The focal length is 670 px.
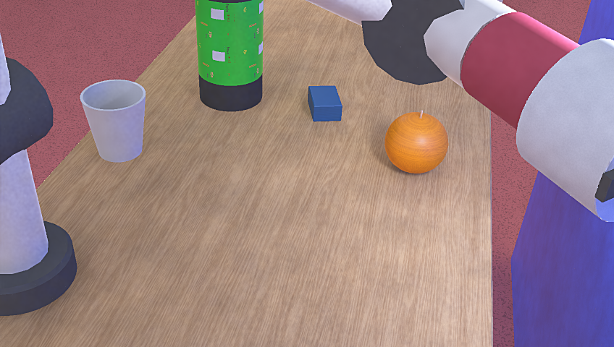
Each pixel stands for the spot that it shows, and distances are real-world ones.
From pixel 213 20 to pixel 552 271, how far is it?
769 mm

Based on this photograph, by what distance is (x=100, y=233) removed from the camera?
2.321 feet

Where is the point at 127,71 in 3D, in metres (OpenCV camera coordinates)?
(-0.628, -0.355, 2.354)

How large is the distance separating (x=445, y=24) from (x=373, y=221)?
13.29 inches

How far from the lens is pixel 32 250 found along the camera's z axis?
0.61 m

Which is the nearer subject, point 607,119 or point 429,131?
point 607,119

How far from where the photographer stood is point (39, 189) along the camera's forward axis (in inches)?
29.96

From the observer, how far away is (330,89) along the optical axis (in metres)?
0.93

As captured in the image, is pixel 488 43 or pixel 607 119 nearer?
pixel 607 119

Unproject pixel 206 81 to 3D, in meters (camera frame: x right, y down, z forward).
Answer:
(-0.134, -0.124, 0.904)

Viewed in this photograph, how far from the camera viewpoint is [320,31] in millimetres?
1147

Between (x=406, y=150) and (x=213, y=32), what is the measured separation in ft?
0.95

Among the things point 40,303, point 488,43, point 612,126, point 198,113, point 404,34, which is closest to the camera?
point 612,126

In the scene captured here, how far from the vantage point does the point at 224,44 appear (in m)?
0.86

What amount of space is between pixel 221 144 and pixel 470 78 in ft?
1.56

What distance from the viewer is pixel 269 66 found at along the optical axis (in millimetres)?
1034

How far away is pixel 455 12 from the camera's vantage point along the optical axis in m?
0.44

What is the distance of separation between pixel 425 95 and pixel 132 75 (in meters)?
1.57

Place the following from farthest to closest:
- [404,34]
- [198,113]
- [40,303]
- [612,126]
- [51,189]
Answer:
[198,113]
[51,189]
[40,303]
[404,34]
[612,126]

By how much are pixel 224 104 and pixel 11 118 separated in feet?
1.33

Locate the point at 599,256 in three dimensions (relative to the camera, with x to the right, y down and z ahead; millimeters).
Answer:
(416, 119, 960)

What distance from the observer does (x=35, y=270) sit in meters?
0.61

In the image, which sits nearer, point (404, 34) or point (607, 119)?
point (607, 119)
